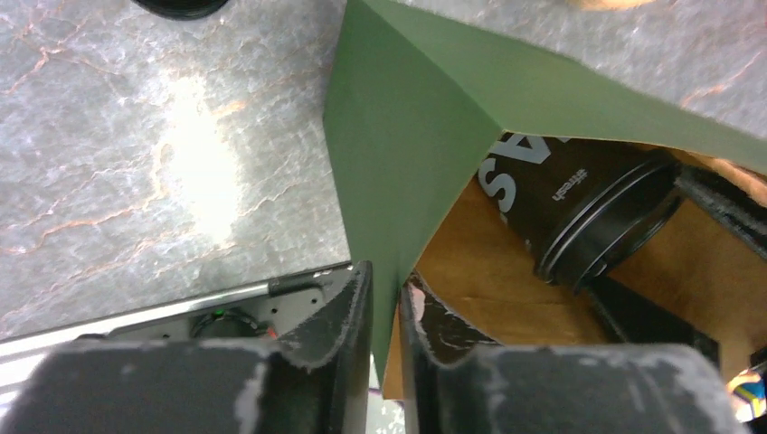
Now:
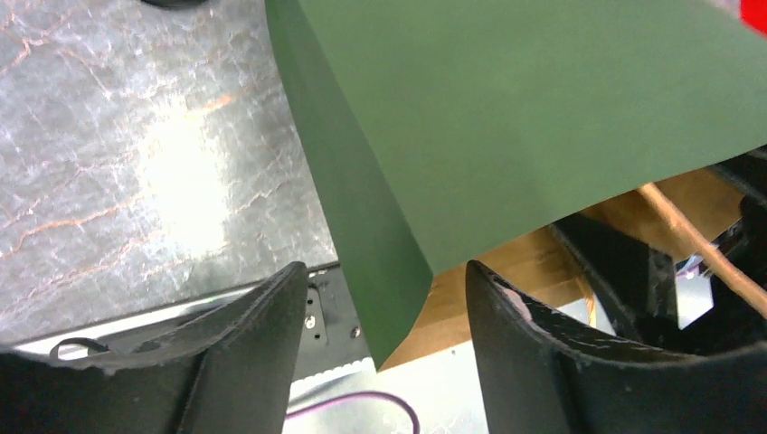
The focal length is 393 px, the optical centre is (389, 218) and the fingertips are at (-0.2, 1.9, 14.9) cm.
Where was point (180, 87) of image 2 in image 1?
[191, 93]
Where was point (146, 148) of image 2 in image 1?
[159, 153]
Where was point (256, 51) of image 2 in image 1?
[265, 58]
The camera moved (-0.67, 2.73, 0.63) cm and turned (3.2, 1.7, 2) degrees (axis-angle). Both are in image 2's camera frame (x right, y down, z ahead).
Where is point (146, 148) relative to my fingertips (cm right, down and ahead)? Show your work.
Match in image 1: (159, 153)
Lens distortion: small
Corrected for the turn = (159, 153) rotated by (-3.2, -1.7, -2) degrees = (143, 183)
Parallax in y = 183 - 148 = 35 px
Pixels from centre = 183 - 218 = -35 px
Depth = (focal length * move down - pixels from centre * move ahead) / parallax = (393 * 2.73 - (-35) * 0.63) / 35 = (1072.89 - (-22.05)) / 35 = 1094.94 / 35 = 31.3 cm
Right of the camera: about -19.5 cm
Down from the camera: about -5.6 cm
From the fingertips = (right, down, depth) - fingertips = (-19.5, -5.6, 31.3) - (-0.2, 1.9, 14.9) = (-19.3, -7.5, 16.4) cm
Would closing now pinch that exact spot? no
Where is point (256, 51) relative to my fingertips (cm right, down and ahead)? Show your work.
Match in image 1: (265, 58)
Lens distortion: small
Corrected for the turn = (265, 58) rotated by (-3.2, -1.7, -2) degrees = (250, 86)
Parallax in y = 86 - 51 = 35 px
Pixels from centre = 86 - 218 = -132 px
Depth = (focal length * move down - pixels from centre * move ahead) / parallax = (393 * 2.73 - (-132) * 0.63) / 35 = (1072.89 - (-83.16)) / 35 = 1156.05 / 35 = 33.0 cm
Right of the camera: about -11.3 cm
Down from the camera: about -14.1 cm
From the fingertips = (right, down, depth) - fingertips = (-11.3, -14.1, 33.0) - (-0.2, 1.9, 14.9) = (-11.1, -16.0, 18.1) cm
Would closing now pinch that exact spot? no
